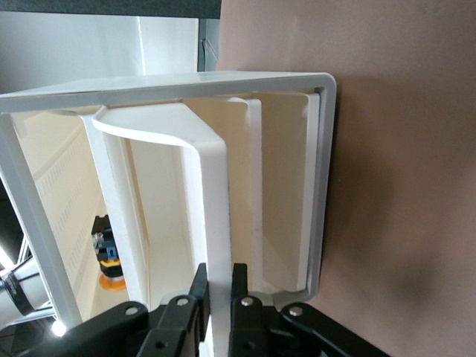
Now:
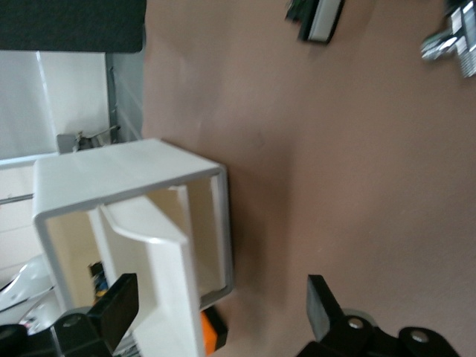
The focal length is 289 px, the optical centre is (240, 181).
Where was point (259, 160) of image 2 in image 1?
[430, 38]
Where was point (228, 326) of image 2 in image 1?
hidden
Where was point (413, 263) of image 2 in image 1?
out of view
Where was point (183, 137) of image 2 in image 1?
[266, 56]
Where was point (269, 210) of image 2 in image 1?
[435, 156]
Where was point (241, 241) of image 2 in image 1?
[345, 219]
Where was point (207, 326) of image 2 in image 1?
hidden
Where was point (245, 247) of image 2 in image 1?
[351, 230]
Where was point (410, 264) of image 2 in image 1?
out of view
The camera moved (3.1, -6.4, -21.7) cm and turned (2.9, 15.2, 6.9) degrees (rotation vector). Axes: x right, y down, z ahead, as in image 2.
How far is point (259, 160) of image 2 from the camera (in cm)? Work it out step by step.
Match in image 1: (430, 38)
Lens distortion: small
With the camera's turn undone = (430, 38) rotated by (-2.9, -15.2, -6.9) degrees = (317, 56)
Disparity in y = 56 - 160 = -104 px
Pixels from centre = 56 - 181 = -125 px
Depth = (focal length * move down - pixels from centre * move ahead) / disparity = (289 * (-6.4) - (-125) * (-21.7)) / (-104) = (-1849.6 - 2712.5) / (-104) = -4562.1 / (-104) = 43.9 cm
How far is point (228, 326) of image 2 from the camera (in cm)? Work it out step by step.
Match in image 1: hidden, so can't triangulate
Estimated depth: about 66.8 cm
